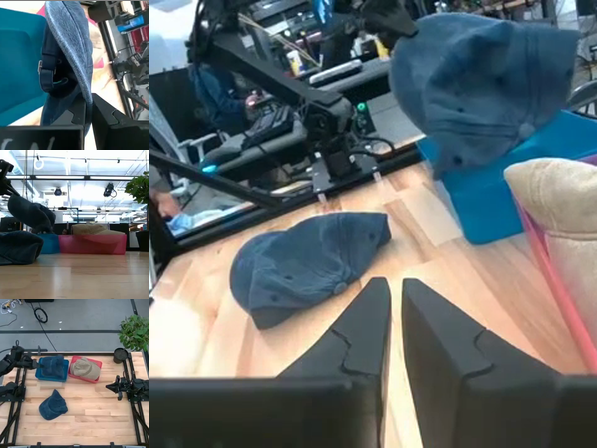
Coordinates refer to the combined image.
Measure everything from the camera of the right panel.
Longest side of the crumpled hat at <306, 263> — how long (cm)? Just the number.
20.5
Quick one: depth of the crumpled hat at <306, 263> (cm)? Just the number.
48.2
